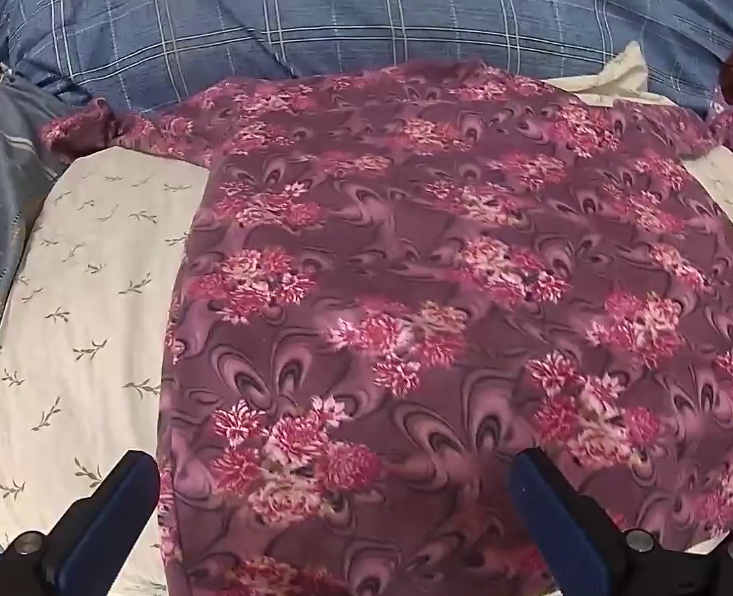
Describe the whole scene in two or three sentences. A maroon garment printed with pink flowers and dark swirls lies spread out over cream fabric with small leafy sprigs. Blue fabric with pale plaid lines runs along the back. The two dark blue and black jaws of a gripper reach in from the bottom corners.
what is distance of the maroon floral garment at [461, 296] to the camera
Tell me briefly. Somewhere near 8.4 inches.
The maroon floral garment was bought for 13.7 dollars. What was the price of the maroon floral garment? The maroon floral garment cost 13.7 dollars.
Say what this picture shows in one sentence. A maroon garment with pink flowers is spread out on cream fabric with a leafy sprig pattern, with a gripper's two jaws in front of it.
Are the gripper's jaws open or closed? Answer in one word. Open
